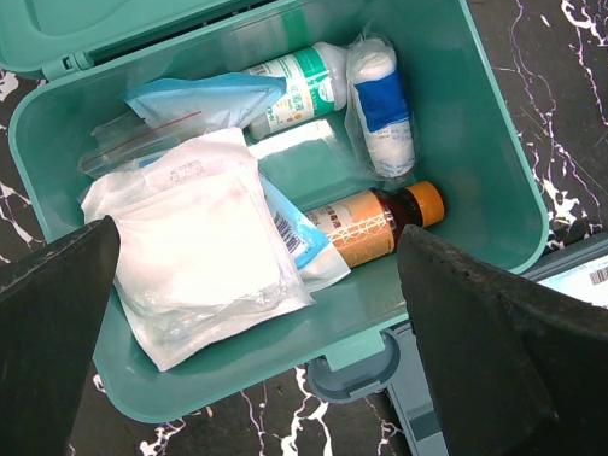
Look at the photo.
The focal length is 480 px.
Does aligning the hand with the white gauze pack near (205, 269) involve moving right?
no
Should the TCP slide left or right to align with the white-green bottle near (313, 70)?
right
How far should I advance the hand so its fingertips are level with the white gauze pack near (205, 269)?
about 1.2 in
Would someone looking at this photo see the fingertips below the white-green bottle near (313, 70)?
yes
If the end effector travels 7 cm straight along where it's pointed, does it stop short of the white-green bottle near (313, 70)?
yes
